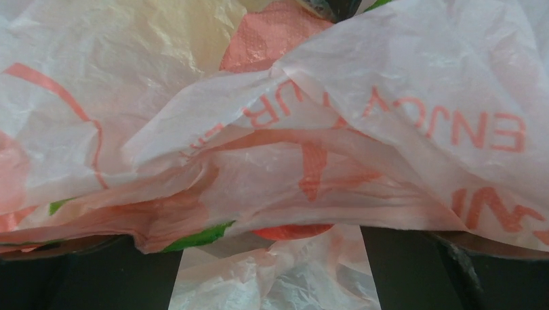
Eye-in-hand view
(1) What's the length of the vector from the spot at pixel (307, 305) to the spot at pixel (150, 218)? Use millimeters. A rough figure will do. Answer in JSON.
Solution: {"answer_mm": 107}
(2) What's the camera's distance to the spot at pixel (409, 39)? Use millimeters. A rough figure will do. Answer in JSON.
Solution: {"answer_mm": 102}
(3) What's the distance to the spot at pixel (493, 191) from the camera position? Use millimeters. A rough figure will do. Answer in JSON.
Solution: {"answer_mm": 98}
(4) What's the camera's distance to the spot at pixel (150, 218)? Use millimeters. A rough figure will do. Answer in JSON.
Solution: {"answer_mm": 102}
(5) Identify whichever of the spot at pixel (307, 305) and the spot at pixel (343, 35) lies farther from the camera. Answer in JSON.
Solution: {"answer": "spot at pixel (307, 305)"}
